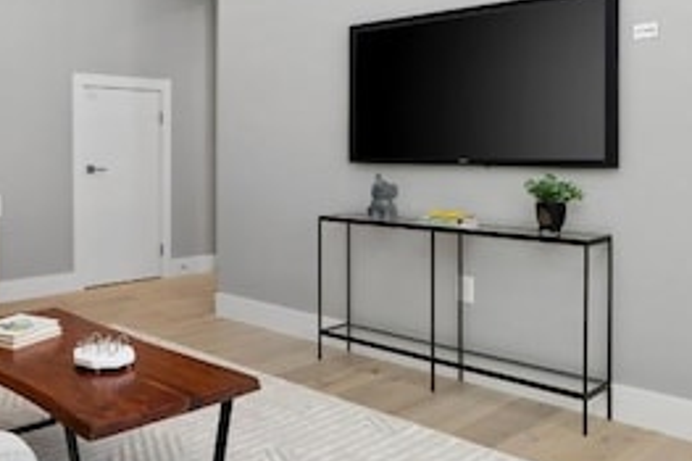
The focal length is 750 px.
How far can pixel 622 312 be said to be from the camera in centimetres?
335

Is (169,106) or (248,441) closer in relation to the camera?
(248,441)

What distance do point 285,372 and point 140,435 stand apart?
106 centimetres

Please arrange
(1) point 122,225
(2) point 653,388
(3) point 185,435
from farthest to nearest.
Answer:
(1) point 122,225 > (2) point 653,388 > (3) point 185,435

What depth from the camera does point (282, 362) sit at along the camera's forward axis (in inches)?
152

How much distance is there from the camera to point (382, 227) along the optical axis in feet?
12.8

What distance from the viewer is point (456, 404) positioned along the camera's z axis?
11.3 feet

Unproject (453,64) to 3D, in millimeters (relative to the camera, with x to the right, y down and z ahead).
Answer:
(463, -775, 3609)

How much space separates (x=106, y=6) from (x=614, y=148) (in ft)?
12.1

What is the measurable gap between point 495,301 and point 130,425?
218cm

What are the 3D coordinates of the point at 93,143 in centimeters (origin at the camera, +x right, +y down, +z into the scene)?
(-190, -64, 534)

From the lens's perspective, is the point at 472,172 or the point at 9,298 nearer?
the point at 472,172

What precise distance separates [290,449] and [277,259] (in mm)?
1748

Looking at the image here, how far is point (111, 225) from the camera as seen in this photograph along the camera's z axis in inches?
218

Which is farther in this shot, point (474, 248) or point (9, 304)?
point (9, 304)

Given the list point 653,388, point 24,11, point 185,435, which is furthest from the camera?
point 24,11

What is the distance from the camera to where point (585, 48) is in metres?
3.29

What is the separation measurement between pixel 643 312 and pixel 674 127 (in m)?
0.72

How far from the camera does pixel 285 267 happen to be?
173 inches

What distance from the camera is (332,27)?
4.04m

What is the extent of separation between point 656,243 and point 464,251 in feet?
2.59

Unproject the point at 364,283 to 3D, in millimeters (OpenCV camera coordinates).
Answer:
(56, 260, 4090)

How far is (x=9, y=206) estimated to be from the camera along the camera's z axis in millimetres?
4820
